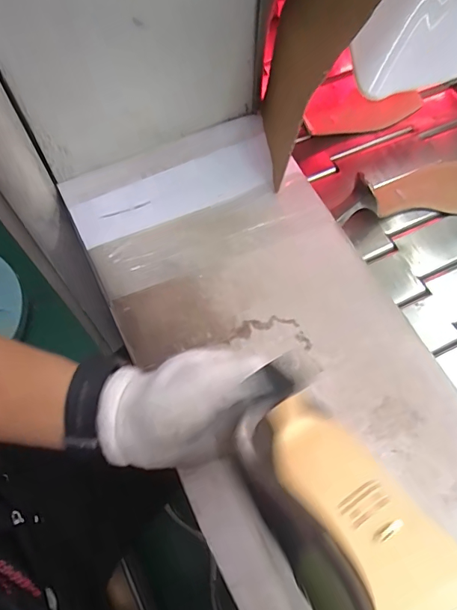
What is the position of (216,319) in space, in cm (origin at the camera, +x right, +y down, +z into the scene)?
(-1.1, 1.5, 40.2)

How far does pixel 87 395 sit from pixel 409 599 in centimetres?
22.9

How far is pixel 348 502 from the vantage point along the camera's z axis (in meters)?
0.202

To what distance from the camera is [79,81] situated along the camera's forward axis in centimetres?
41.1

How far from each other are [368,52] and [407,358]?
0.272 meters

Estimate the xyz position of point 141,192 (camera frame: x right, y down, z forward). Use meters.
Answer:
(-0.092, -0.118, 0.465)

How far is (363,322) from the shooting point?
403 millimetres

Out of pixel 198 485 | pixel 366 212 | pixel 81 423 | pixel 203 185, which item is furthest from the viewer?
pixel 366 212

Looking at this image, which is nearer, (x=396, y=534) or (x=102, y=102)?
(x=396, y=534)

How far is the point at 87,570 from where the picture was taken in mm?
457

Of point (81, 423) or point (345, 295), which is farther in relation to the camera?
point (345, 295)

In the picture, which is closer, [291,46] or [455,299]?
[291,46]

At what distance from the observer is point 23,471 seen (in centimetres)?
43.2

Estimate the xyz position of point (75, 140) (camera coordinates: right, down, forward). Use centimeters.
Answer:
(-15.4, -16.4, 44.7)

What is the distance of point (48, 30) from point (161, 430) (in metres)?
0.322

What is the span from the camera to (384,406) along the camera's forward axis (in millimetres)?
367

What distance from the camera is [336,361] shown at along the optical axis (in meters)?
0.385

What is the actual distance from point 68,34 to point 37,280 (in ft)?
3.602

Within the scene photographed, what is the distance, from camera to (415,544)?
0.188 meters

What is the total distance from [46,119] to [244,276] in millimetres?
234

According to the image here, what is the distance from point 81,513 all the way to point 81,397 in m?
0.236

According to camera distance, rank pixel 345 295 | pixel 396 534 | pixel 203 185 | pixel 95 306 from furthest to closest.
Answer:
pixel 95 306 → pixel 203 185 → pixel 345 295 → pixel 396 534

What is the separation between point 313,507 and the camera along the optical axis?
20.4cm
